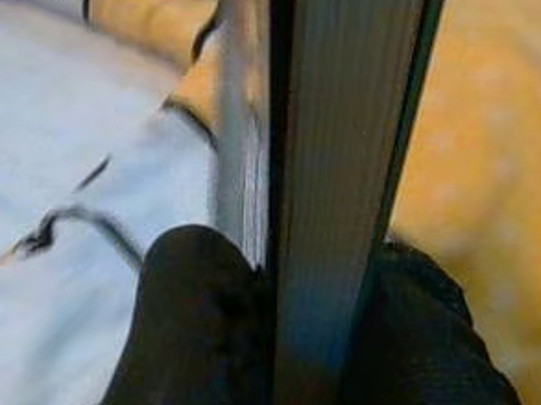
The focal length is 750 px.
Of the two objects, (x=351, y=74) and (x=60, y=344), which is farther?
(x=60, y=344)

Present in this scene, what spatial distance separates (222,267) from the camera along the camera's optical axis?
7.8 centimetres

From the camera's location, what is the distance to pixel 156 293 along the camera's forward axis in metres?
0.077

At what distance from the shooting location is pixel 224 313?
0.072 m

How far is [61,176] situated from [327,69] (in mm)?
348

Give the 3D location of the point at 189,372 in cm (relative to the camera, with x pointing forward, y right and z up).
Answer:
(6.5, -0.7, -1.5)

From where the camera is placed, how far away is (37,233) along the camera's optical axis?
13.18 inches

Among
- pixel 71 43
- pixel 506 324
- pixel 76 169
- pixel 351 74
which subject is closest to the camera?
pixel 351 74

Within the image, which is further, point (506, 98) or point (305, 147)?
point (506, 98)

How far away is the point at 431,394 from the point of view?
6.6cm

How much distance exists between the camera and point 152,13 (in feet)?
1.438

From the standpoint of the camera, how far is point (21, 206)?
1.231 ft

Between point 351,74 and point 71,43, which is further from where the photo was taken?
point 71,43

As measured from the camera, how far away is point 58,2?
503 millimetres

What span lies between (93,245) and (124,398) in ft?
0.892

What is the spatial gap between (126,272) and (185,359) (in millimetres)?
261

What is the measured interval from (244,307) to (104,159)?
32.9cm

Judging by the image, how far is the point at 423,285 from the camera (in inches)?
3.05

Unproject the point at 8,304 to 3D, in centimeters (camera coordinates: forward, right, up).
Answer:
(31.4, -11.2, -4.4)

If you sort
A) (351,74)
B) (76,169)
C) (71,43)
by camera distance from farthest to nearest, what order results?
(71,43), (76,169), (351,74)

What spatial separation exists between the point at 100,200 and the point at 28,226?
4.4cm

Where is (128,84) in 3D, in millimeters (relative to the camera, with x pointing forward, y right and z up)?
(439, -84, 70)
